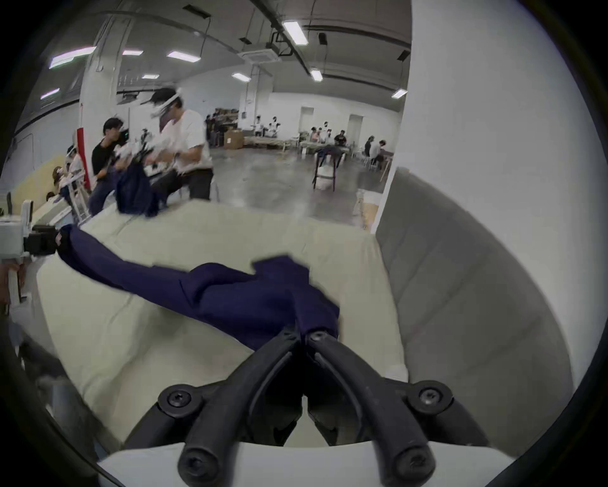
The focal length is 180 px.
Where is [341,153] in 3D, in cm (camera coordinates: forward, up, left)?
(265.8, 146.7, -60.2)

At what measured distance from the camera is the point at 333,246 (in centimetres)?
77.0

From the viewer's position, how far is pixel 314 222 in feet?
3.031

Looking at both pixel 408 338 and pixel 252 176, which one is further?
pixel 252 176

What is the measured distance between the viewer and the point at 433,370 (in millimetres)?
251

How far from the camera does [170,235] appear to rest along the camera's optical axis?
0.678 m

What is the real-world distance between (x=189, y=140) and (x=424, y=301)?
153.3cm

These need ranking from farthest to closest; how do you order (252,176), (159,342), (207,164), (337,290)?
1. (252,176)
2. (207,164)
3. (337,290)
4. (159,342)

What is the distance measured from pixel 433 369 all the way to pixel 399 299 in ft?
0.898

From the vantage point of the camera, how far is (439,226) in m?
0.373

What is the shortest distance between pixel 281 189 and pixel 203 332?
265.9 centimetres

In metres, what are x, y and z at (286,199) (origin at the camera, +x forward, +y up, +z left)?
(2.463, 0.626, 0.252)

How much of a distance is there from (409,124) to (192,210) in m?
1.391

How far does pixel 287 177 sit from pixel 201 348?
11.393ft

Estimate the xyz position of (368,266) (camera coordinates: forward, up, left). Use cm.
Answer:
(69.0, -9.0, -25.6)

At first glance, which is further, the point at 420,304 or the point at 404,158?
the point at 404,158

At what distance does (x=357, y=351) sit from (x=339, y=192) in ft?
9.636

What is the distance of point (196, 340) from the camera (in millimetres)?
357

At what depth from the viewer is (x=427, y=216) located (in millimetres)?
434

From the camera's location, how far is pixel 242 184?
9.328ft

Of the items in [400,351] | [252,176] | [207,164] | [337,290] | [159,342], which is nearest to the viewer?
[159,342]

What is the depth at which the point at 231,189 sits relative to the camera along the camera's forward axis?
261.4 centimetres
